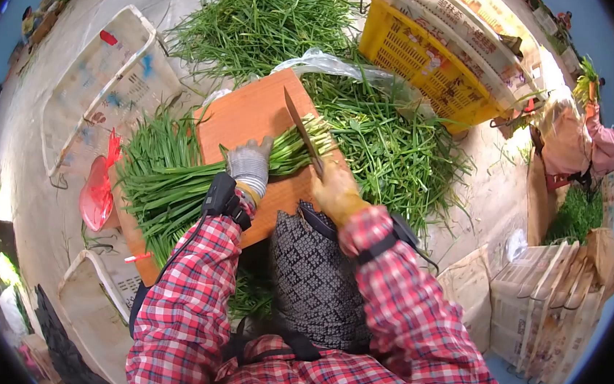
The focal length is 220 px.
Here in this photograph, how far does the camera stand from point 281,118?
48.5 centimetres

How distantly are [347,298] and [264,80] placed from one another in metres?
0.506

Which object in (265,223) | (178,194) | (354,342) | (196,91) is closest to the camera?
(354,342)

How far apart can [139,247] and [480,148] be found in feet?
4.566

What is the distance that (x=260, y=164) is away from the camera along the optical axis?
1.324 ft

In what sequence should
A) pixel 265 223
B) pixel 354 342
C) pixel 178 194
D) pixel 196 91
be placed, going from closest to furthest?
pixel 354 342, pixel 178 194, pixel 265 223, pixel 196 91

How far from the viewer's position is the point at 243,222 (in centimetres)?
35.1

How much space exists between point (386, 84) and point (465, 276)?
2.948 feet

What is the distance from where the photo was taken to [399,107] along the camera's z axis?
605 mm

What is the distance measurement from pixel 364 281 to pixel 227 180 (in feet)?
0.813

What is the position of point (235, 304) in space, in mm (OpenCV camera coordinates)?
(-250, 405, 694)

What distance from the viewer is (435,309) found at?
0.748 ft

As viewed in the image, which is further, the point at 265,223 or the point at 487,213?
the point at 487,213

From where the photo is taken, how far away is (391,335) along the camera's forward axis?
238 mm

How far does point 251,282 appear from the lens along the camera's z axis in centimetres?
65.6

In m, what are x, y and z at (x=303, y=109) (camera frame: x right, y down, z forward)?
(-0.008, -0.194, 0.499)

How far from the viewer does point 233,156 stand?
0.404 metres

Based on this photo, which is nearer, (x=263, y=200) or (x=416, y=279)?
(x=416, y=279)

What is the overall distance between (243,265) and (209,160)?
1.178 ft

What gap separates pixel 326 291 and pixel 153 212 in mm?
384

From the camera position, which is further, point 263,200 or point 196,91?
point 196,91

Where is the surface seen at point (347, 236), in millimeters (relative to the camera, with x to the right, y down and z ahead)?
(57, 62, 304)

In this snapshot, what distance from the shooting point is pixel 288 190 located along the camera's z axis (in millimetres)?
480
